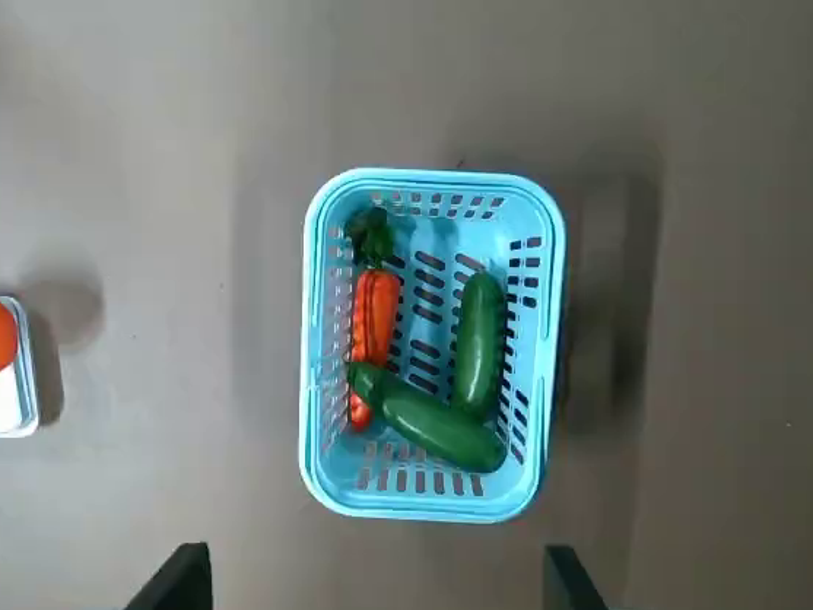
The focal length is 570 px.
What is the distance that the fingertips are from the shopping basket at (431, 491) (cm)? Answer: 33.3
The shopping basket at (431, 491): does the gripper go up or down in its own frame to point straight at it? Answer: down
